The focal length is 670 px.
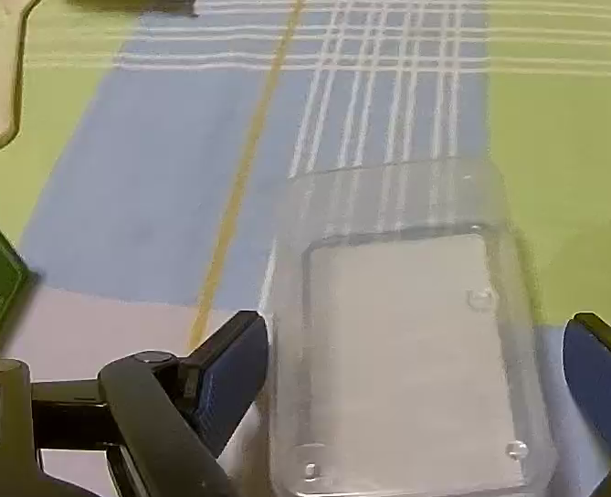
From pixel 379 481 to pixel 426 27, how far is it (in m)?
0.166

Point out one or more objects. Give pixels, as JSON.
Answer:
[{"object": "clear plastic box", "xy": [408, 308]}]

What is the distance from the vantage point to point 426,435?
0.157 metres

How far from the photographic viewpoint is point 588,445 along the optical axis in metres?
0.147

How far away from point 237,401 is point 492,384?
70 mm

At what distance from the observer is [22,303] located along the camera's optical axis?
198 millimetres

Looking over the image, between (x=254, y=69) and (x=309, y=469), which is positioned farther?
(x=254, y=69)

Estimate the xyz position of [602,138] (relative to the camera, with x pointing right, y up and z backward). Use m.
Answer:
(0.093, 0.034, -0.200)

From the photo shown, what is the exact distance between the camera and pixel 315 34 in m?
0.249

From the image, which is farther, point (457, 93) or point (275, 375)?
point (457, 93)

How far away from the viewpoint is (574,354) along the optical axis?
0.414ft

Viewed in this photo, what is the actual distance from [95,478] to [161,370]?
0.226ft

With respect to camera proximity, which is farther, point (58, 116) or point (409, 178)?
point (58, 116)

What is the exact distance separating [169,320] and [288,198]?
0.051m

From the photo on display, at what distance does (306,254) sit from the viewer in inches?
7.60

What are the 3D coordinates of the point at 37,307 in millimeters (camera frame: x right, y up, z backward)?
(-81, -19, -196)

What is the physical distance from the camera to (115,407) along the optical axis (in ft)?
0.290

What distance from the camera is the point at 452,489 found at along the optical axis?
0.473 ft
